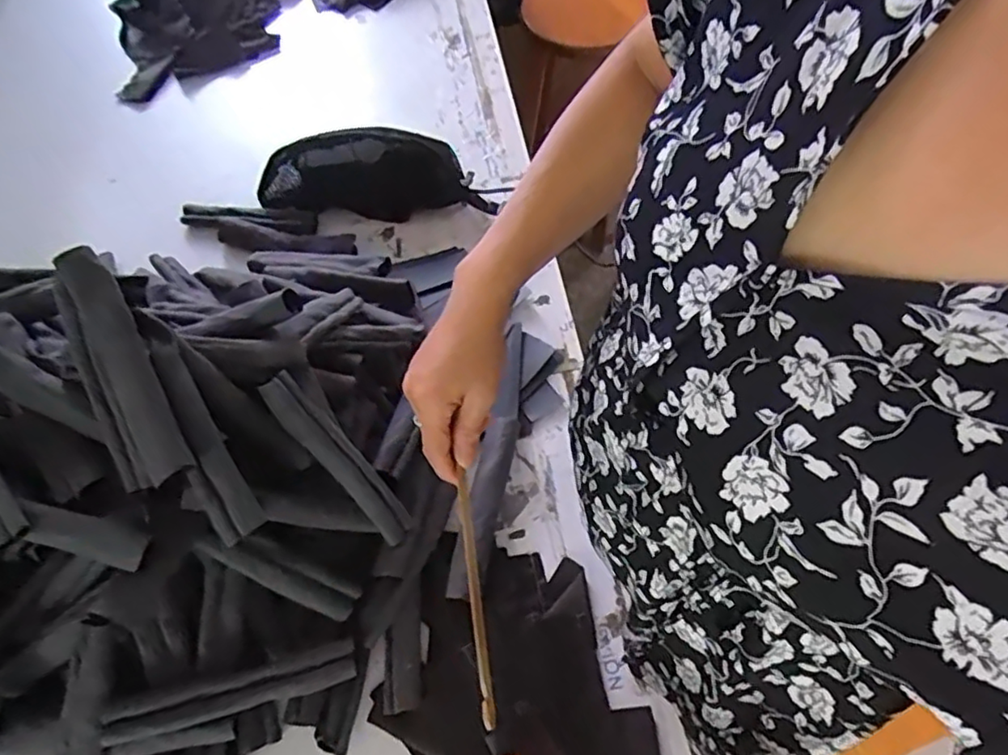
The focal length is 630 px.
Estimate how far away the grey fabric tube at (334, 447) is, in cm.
55.8
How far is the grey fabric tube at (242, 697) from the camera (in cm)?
51.2
